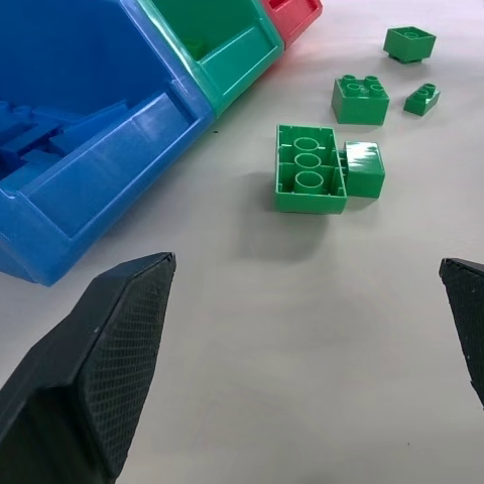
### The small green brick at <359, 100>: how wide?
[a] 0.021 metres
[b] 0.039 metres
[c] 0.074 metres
b

